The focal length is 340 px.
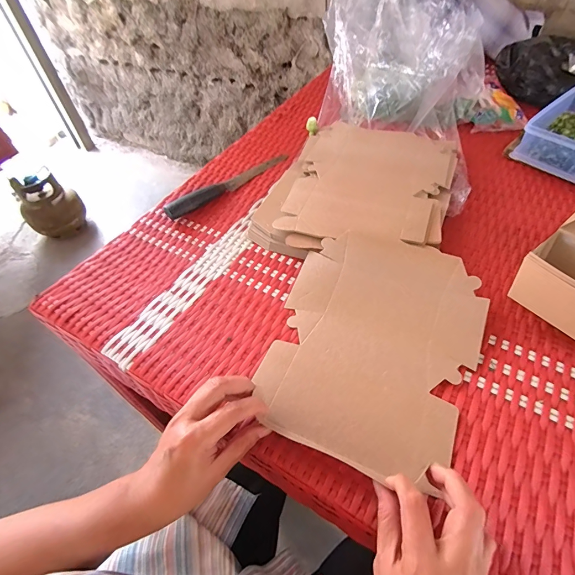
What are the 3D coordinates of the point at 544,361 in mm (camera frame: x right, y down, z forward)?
(271, 78, 357)

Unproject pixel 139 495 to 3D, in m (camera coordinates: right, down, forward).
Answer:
(-0.123, 0.173, 0.282)

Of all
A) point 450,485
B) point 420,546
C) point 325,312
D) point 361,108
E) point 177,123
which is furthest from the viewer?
point 177,123

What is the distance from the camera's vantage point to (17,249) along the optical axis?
1.591 meters

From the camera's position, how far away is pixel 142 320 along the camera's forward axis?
1.358 feet

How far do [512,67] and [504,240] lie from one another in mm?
473

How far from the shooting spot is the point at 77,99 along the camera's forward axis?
2.026 metres

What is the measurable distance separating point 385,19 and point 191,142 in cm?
144.9

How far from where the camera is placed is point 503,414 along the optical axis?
1.069 feet

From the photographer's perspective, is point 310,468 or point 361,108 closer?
point 310,468

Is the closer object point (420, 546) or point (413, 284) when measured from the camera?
point (420, 546)

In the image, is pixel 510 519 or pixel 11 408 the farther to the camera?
pixel 11 408

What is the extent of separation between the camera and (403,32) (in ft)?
1.996

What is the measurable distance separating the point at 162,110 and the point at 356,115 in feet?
4.781

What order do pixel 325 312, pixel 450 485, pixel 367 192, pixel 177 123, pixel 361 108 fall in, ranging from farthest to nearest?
pixel 177 123
pixel 361 108
pixel 367 192
pixel 325 312
pixel 450 485

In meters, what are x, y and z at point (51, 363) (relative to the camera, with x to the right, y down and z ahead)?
(-0.872, 0.281, 1.255)

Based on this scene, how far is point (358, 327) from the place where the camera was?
1.287 ft

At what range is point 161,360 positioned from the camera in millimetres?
378

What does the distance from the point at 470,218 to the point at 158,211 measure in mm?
476

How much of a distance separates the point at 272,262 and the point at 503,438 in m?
0.321

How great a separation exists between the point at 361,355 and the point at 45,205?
5.339 ft

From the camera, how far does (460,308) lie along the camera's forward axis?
0.382 meters

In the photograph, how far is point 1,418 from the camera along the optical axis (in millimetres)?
1112
